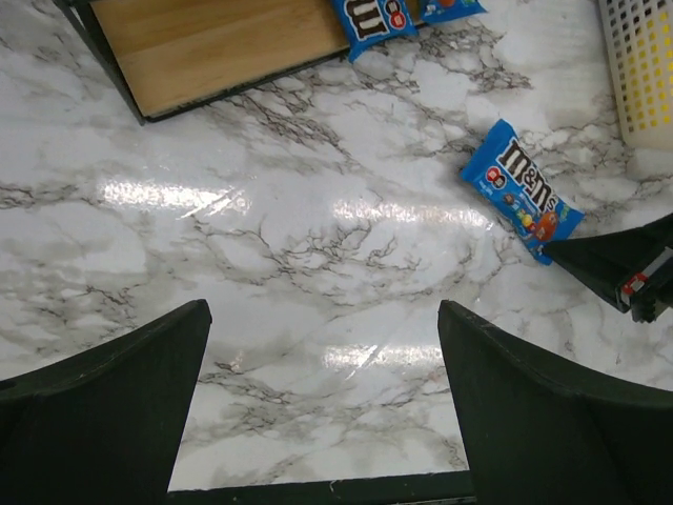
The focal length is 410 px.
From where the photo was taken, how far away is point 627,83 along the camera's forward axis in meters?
0.392

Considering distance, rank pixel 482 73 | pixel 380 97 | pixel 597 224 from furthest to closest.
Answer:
1. pixel 597 224
2. pixel 482 73
3. pixel 380 97

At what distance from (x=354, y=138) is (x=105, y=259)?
0.220 meters

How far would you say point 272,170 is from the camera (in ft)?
1.103

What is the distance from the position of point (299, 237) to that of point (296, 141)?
0.259 ft

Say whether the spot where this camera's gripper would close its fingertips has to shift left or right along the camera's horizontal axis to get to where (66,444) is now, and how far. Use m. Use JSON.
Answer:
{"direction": "left", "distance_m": 0.042}

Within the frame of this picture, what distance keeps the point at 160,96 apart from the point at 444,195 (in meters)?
0.248

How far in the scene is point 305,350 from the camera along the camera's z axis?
0.350 m

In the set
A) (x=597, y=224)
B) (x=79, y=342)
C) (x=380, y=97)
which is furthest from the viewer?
(x=597, y=224)

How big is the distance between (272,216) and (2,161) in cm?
19.3

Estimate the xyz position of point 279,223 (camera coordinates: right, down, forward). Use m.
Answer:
(-0.049, -0.028, 0.340)

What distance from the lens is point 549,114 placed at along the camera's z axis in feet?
1.326

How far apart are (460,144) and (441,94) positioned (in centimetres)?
4.9

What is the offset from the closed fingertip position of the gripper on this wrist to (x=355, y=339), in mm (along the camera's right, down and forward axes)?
(21, 53, 212)

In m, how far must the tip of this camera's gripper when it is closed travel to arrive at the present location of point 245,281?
0.198

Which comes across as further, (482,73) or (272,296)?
(482,73)

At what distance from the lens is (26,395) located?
0.067 meters

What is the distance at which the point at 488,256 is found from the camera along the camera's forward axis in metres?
0.392

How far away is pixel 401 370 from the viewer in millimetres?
373

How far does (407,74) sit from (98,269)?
0.989 feet

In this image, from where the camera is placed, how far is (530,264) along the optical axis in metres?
0.405

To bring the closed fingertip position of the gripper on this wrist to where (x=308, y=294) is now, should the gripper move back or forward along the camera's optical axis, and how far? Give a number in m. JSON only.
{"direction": "forward", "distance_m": 0.199}

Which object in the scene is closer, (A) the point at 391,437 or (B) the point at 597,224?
(A) the point at 391,437

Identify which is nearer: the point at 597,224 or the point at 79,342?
the point at 79,342

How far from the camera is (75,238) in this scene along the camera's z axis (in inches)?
11.85

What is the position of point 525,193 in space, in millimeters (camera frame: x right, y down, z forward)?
(169, -59, 372)

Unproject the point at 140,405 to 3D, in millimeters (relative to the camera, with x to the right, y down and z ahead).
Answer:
(-48, 36, 99)
